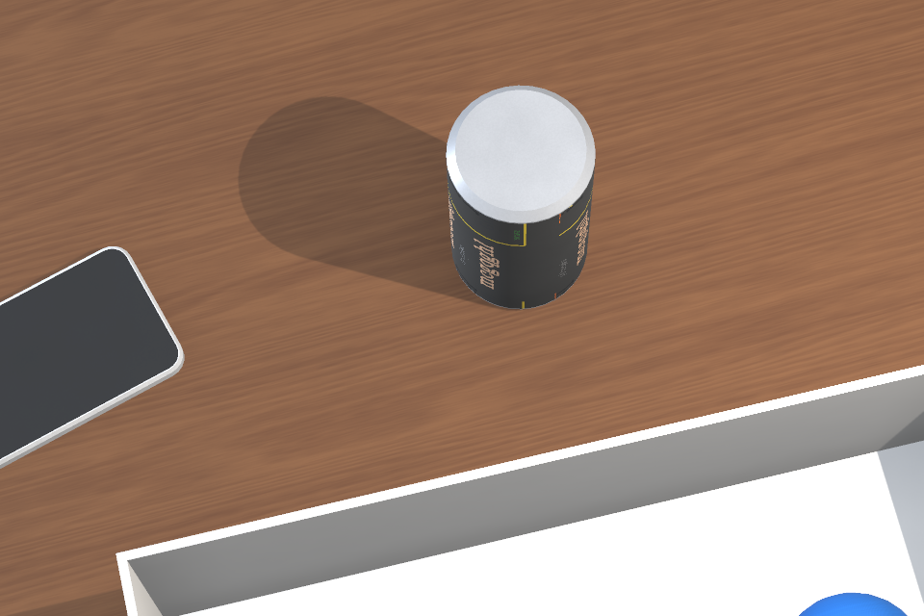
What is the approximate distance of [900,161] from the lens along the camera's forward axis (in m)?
1.183

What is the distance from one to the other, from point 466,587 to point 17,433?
0.225 meters

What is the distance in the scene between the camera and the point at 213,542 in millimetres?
1005

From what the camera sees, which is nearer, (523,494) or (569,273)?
(523,494)

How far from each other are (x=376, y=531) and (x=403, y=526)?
0.040 ft

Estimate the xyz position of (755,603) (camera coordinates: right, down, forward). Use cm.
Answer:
(13.5, 13.6, 110.8)

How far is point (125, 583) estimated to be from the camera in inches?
39.24

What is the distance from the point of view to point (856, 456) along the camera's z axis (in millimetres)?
1130

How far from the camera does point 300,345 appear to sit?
3.795 ft

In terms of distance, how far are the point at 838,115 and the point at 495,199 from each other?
0.230 metres

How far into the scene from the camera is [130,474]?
113.7 cm

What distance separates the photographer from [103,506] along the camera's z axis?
1.132 meters

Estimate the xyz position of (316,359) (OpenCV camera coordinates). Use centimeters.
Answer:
(-7.0, 2.5, 115.4)

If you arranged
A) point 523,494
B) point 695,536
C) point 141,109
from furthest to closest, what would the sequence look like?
point 141,109 > point 695,536 > point 523,494

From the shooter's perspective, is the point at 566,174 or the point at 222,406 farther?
the point at 222,406

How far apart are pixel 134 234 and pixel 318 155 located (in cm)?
9.9

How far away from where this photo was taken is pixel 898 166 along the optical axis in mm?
1182
